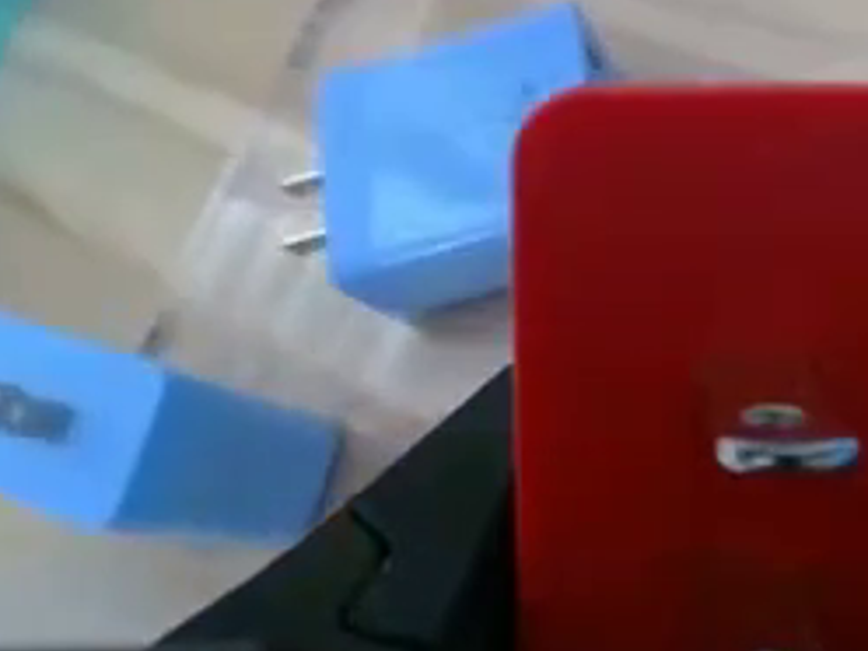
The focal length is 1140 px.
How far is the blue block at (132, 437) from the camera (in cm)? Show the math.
Actual size ≈ 2.6 cm
Opposite edges: (101, 526), (158, 364)
Size in pixels = √((158 - 101)² + (526 - 364)²) = 172 px
Distance from the camera = focal length × actual size / size in pixels = 1140 × 2.6 / 172 = 17.2 cm
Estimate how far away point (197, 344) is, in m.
0.253
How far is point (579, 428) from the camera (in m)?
0.070
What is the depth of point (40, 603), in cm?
24.5
